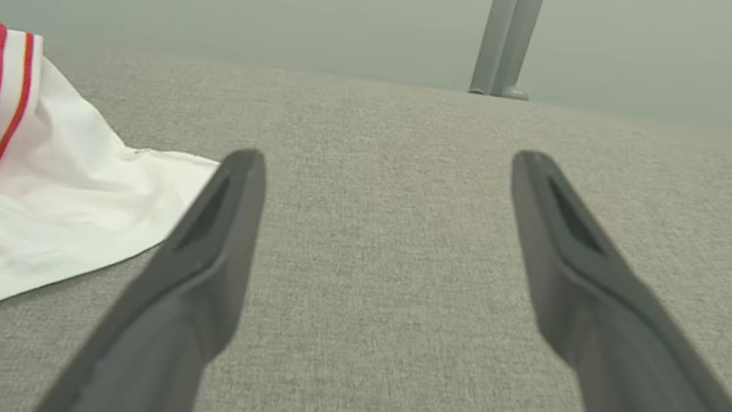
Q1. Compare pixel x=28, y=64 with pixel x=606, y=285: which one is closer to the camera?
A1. pixel x=606, y=285

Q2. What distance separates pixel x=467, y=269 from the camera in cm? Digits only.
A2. 30.7

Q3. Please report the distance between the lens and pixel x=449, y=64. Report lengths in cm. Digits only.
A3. 80.2

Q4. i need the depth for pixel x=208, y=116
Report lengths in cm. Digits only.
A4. 38.7

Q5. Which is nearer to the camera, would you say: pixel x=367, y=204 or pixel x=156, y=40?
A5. pixel x=367, y=204

